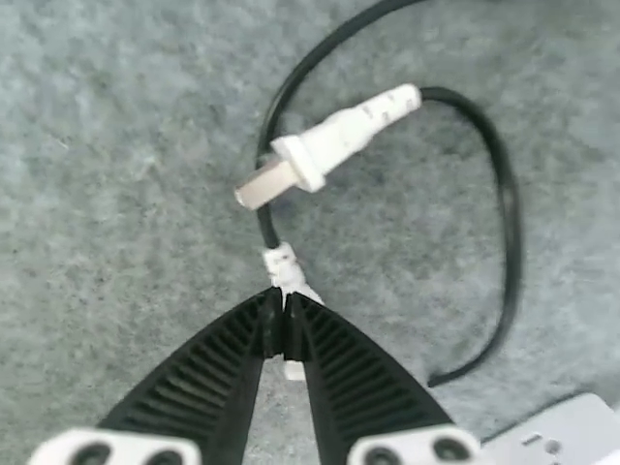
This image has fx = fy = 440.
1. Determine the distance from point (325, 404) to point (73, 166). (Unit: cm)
About 9.4 centimeters.
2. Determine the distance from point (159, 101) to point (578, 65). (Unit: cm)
About 11.6 centimeters.
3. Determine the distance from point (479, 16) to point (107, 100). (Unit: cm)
About 10.1 centimeters.
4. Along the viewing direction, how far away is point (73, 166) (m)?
Roughly 0.122 meters from the viewpoint.
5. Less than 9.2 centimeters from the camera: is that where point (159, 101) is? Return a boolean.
false
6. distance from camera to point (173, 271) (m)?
Somewhere near 0.137 meters.
